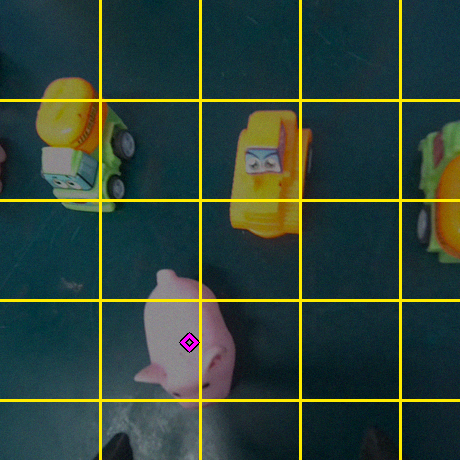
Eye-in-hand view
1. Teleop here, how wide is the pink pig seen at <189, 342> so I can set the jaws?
3.3 centimetres
